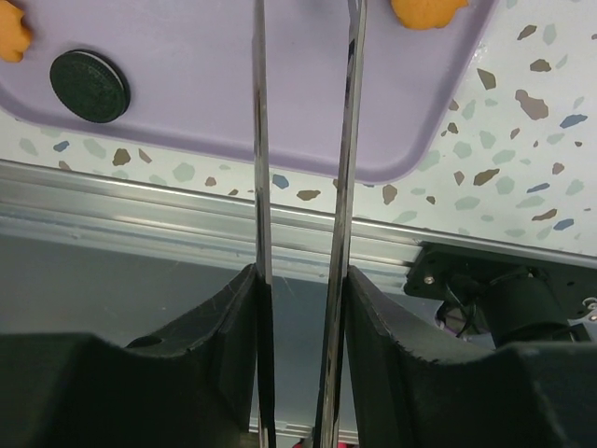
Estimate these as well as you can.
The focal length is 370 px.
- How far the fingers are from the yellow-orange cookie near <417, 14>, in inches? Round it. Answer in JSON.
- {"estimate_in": 6}
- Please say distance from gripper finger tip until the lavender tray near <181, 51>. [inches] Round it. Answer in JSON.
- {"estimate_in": 7}
